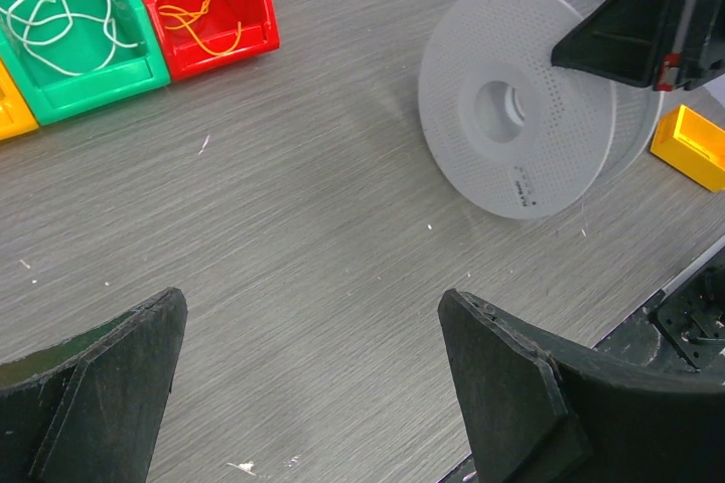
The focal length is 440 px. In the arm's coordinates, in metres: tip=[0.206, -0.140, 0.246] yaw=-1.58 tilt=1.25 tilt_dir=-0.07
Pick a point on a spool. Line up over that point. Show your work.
Spool: at (515, 111)
Going straight down, the gripper lands at: (269, 366)
Offset right in the image ≈ 0.203 m
Offset up in the image ≈ 0.219 m
Image right, in the arm's axes = (cos(yaw), sin(yaw)) = (cos(-1.58), sin(-1.58)) = (-0.009, -1.000)
Image up, in the arm's axes = (-sin(yaw), cos(yaw)) = (1.000, -0.009)
Move = offset right × image right + offset up × image up = 0.203 × (-0.009, -1.000) + 0.219 × (1.000, -0.009) = (0.217, -0.205) m
Target = tip + move = (0.206, -0.140) + (0.217, -0.205) = (0.423, -0.345) m
Distance to move = √(0.217² + (-0.205)²) = 0.299 m
Lined up before the move (within 0.02 m)? 0.299 ≥ 0.02, so no
